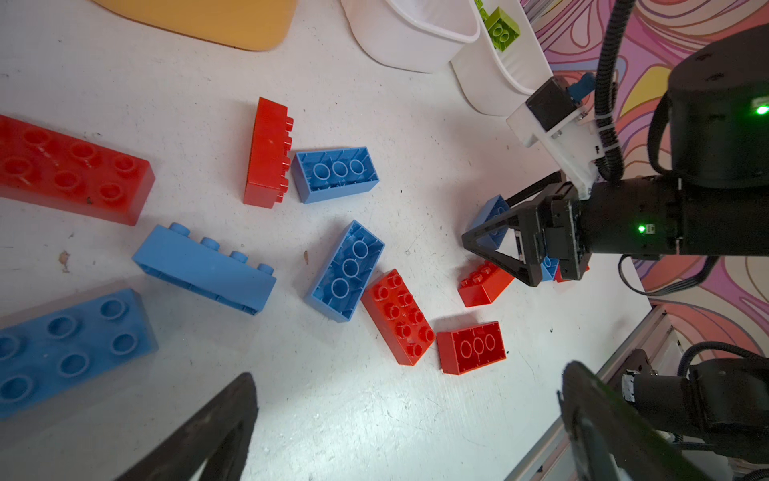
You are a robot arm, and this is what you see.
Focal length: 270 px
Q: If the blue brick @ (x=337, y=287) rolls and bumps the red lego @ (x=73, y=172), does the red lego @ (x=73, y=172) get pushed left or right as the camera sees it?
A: left
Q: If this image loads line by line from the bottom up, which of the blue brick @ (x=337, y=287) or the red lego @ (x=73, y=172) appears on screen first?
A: the blue brick
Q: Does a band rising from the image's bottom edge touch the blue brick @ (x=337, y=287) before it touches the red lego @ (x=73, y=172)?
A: yes
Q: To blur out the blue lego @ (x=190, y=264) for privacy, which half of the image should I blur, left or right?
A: left
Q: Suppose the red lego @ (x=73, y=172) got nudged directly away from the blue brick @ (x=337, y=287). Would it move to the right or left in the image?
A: left
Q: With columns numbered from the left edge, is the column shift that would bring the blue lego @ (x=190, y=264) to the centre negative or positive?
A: positive
